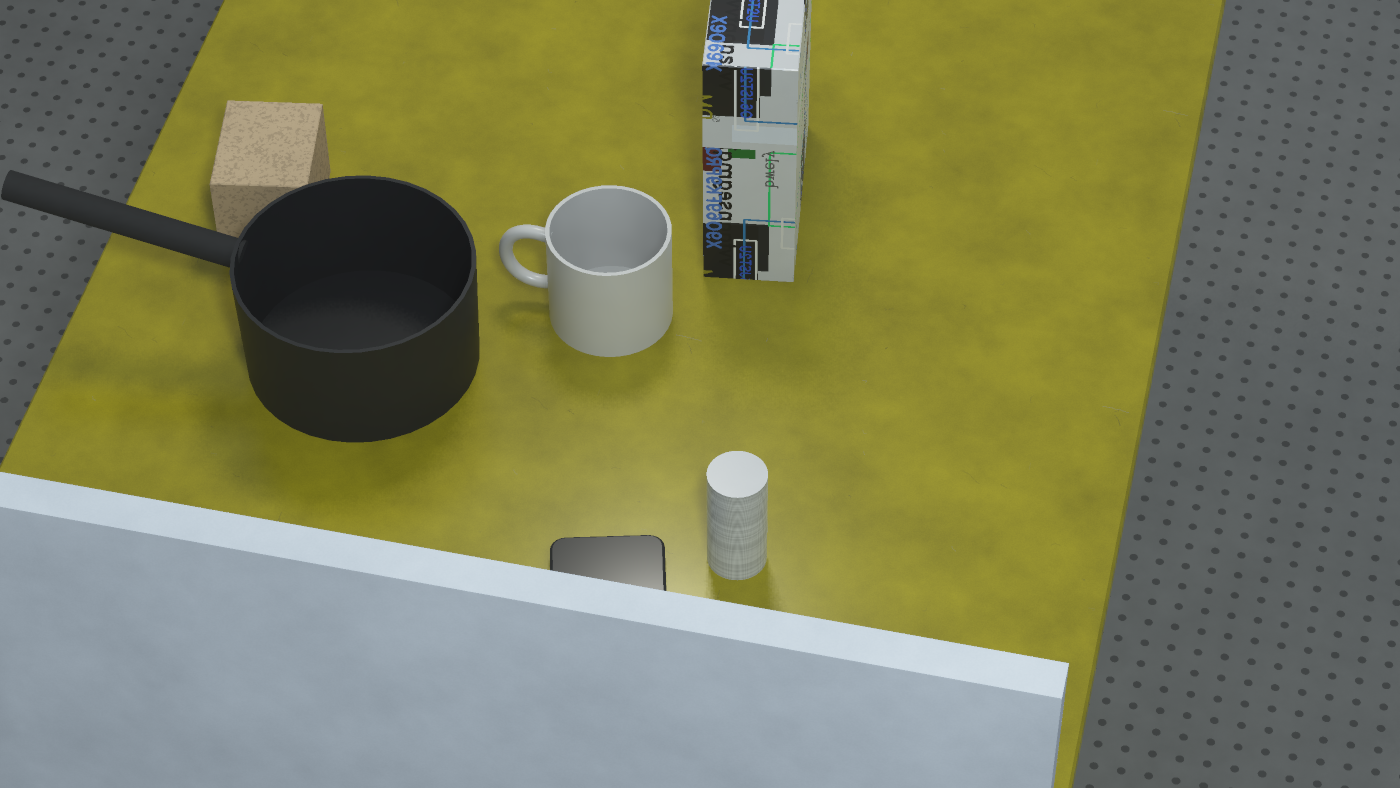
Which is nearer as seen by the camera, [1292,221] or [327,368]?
[327,368]

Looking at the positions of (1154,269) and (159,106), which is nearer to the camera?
(1154,269)

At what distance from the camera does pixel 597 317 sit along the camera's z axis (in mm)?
2430

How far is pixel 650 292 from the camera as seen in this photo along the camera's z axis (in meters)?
2.426

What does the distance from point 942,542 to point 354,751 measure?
0.743 m

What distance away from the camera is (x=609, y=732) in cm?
162.4

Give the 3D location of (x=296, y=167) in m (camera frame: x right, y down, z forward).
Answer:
(-0.290, -0.163, 2.488)

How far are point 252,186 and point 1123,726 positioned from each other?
1005 mm

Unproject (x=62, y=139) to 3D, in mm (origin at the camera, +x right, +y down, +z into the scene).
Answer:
(-654, -261, 3555)

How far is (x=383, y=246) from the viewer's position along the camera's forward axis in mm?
2493

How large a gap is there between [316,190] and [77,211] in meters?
0.167

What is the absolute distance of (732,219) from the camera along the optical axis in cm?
246.4

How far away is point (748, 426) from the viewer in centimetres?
241.6

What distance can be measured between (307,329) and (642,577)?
0.334 m

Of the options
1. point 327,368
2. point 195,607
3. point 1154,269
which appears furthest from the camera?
point 1154,269

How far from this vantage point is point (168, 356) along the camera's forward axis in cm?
246.2

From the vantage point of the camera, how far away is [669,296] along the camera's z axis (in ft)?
8.066
